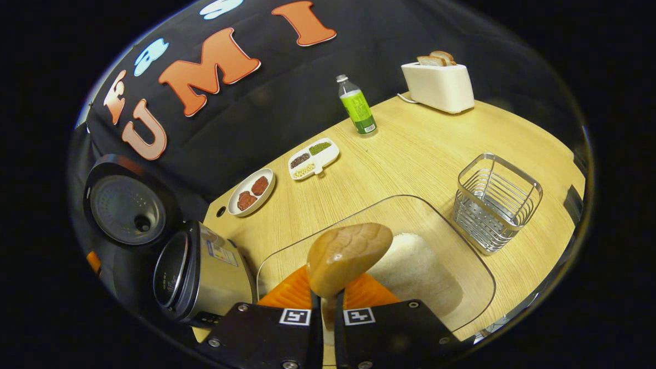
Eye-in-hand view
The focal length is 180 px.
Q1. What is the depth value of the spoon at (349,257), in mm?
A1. 81 millimeters.

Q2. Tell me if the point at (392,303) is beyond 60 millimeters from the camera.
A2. yes

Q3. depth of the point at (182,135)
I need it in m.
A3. Estimated at 0.539 meters.

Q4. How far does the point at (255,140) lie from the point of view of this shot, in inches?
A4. 26.2 inches or so.

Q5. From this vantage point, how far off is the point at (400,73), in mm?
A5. It's roughly 581 millimeters from the lens.

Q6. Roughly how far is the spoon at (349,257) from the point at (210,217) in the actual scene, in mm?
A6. 793 millimeters

